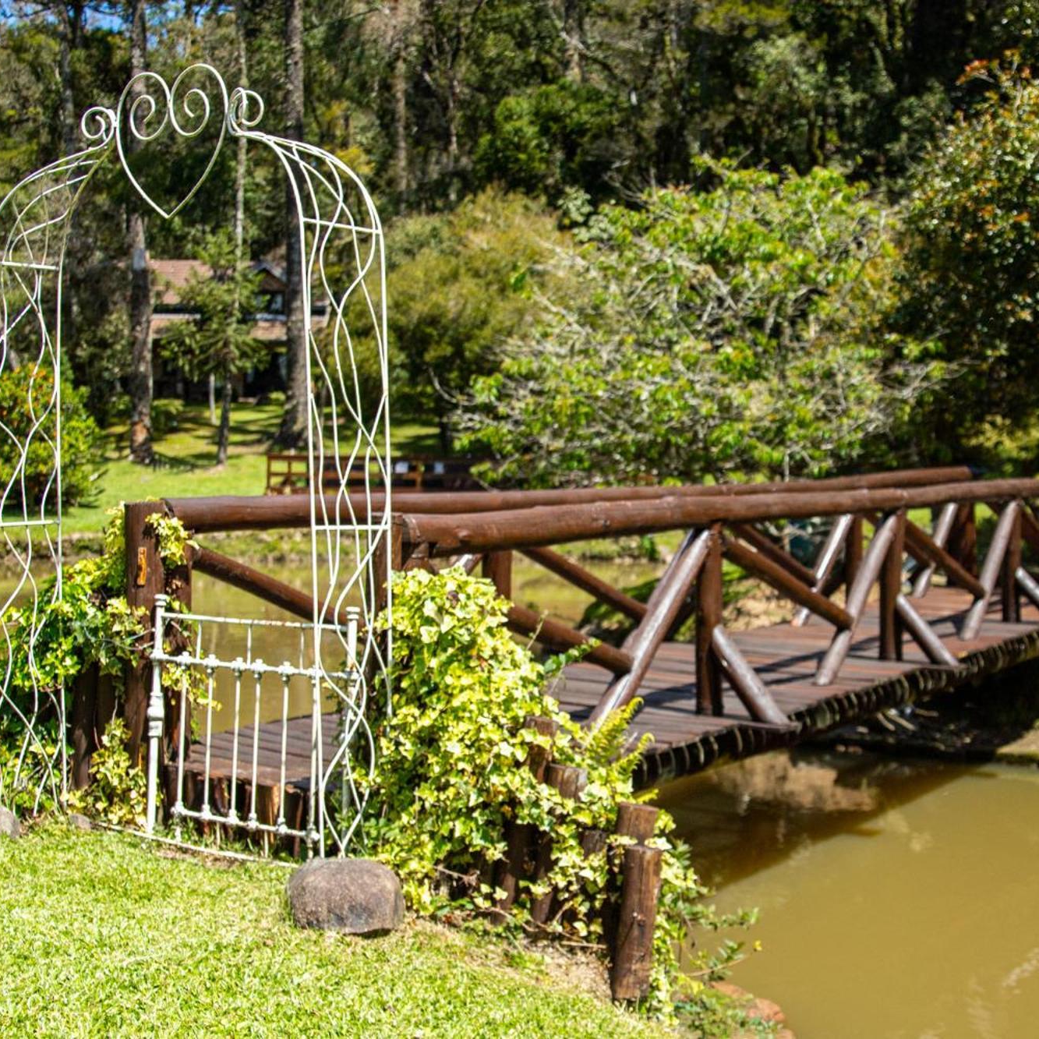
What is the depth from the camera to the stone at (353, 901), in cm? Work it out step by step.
Opposite edges: (287, 898), (404, 898)
Actual span parallel to the image plane ≈ 38.9 cm
Span in the image = 404 - 287 = 117 px
Focal length ≈ 1500 px
Depth = focal length × actual span / span in the image = 1500 × 38.9 / 117 = 498.7 cm
